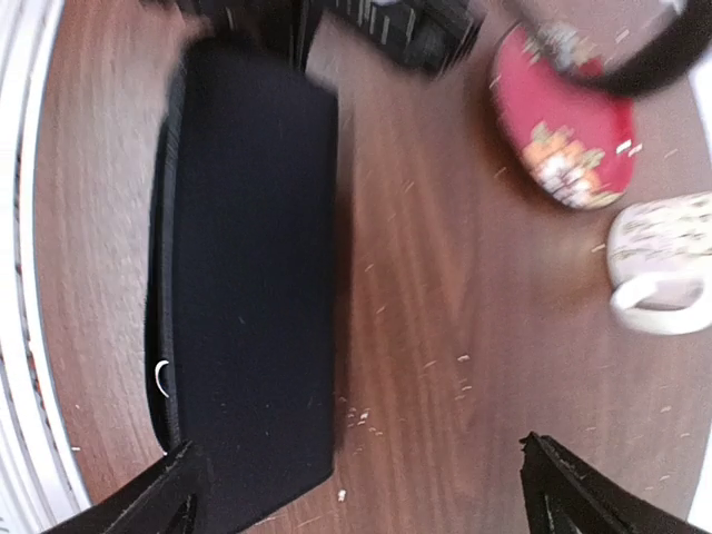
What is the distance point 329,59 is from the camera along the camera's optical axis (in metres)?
0.22

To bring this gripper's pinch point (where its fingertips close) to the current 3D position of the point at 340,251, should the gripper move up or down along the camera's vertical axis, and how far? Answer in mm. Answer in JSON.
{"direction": "up", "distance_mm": 62}

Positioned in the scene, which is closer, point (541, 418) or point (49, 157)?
point (49, 157)

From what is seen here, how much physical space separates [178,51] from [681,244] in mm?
363

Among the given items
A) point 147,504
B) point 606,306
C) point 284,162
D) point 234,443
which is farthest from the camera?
point 606,306

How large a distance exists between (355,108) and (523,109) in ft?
0.41

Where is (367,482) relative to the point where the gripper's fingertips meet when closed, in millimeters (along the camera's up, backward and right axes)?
(-91, -133, 2)

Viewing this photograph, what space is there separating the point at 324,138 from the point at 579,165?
7.87 inches

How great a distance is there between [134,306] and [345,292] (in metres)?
0.13

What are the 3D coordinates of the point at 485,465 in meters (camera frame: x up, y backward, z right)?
(-0.150, -0.245, 0.093)

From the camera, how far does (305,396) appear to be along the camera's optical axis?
186 mm

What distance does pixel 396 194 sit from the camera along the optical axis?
23.0 centimetres

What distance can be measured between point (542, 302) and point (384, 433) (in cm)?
14.6

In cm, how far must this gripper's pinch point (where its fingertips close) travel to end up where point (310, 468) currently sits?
11.4

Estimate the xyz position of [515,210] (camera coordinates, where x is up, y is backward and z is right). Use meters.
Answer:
(0.038, -0.249, 0.108)

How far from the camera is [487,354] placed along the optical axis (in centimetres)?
24.4

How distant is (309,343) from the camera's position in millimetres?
190

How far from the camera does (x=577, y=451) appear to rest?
0.27 meters

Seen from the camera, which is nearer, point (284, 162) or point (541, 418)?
point (284, 162)

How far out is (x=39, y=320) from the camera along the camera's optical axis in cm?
17.8

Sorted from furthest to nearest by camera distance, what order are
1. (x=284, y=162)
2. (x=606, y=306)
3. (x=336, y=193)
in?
(x=606, y=306), (x=336, y=193), (x=284, y=162)

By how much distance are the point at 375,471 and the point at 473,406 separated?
0.263ft

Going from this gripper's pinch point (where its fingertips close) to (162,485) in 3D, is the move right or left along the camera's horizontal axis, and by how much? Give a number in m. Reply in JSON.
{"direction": "left", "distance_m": 0.047}

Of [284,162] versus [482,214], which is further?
[482,214]

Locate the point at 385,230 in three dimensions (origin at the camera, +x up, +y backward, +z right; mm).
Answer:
(21, -228, 14)

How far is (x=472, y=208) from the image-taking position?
241mm

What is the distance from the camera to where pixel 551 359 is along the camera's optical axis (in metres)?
0.26
